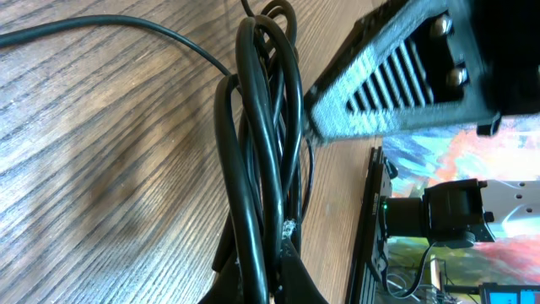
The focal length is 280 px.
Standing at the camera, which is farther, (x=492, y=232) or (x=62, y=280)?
(x=492, y=232)

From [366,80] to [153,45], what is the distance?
129 mm

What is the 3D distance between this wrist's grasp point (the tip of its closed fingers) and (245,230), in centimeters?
3.5

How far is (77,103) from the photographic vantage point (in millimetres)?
128

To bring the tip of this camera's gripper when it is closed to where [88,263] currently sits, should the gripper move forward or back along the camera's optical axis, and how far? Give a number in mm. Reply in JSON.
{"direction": "forward", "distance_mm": 30}

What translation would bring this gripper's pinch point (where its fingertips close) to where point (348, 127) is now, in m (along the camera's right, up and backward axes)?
(0.031, 0.043, -0.010)

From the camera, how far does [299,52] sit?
33.1 centimetres

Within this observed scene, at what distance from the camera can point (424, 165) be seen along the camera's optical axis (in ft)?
3.525

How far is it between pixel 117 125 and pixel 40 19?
5.5cm

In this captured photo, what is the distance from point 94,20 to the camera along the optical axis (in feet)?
0.451

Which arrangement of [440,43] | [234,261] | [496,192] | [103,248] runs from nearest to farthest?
[234,261], [440,43], [103,248], [496,192]

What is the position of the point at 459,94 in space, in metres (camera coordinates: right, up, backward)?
(0.076, 0.024, -0.109)

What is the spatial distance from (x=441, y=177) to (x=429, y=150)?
149 millimetres

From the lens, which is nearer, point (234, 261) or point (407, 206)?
point (234, 261)

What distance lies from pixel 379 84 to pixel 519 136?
1.073m

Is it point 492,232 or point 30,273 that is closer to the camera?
point 30,273

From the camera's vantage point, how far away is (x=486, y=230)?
340 millimetres

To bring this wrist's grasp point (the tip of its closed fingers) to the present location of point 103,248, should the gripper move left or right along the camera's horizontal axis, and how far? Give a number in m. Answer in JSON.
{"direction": "left", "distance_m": 0.080}

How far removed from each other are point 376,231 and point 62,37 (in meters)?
0.425

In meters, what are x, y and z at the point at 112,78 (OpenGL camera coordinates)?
(-0.083, 0.039, -0.143)

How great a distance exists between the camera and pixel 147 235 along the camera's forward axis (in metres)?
0.150

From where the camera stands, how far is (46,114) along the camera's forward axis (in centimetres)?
11.8

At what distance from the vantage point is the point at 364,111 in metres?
0.105

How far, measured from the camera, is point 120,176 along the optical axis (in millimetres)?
141

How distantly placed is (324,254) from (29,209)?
11.37 inches

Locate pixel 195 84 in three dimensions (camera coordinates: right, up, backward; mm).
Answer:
(-52, 48, -190)

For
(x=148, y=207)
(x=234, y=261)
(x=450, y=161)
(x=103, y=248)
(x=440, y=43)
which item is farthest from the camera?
(x=450, y=161)
